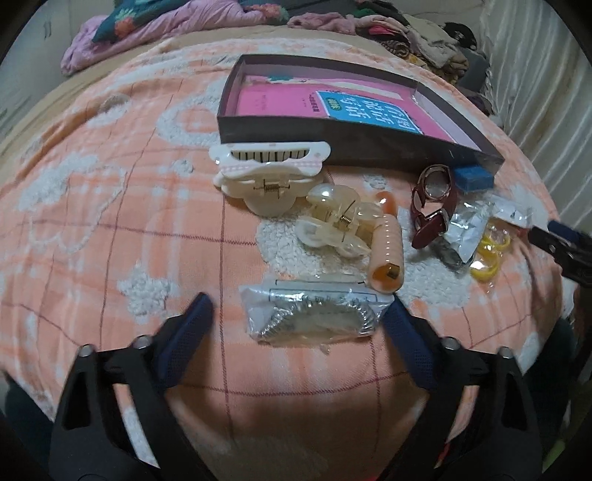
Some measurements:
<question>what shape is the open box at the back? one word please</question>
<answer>rectangular</answer>
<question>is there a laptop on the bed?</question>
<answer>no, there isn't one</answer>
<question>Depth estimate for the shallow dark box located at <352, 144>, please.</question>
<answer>Close to 15.1cm.</answer>
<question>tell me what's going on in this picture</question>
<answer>a black gripper is reaching over a peach-coloured checked cover with white patterns, with a clear plastic packet between its fingers. beyond that are hair clips, a watch and other small items, next to a shallow open box with something pink inside. piles of clothes or fabric are in the background.</answer>
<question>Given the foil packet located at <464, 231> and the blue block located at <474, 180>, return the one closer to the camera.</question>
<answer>The foil packet.</answer>
